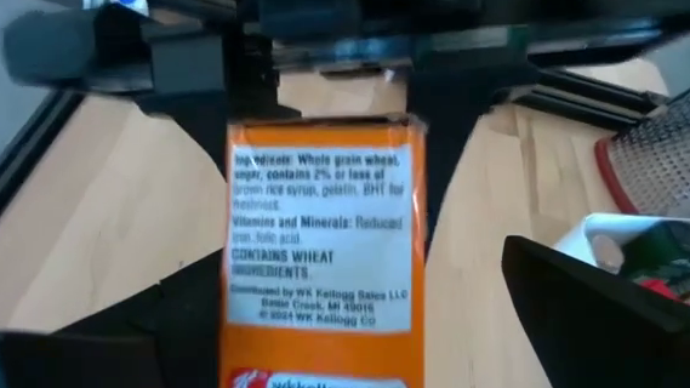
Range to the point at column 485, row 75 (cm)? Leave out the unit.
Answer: 8.9
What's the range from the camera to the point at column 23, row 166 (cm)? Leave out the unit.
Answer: 33.6
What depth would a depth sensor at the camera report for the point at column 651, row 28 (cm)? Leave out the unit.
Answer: 9.5
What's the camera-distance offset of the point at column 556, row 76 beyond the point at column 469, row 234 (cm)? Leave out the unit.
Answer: 12.6
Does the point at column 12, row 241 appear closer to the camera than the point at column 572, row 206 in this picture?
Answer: yep
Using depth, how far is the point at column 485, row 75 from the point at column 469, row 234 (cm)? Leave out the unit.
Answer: 32.6
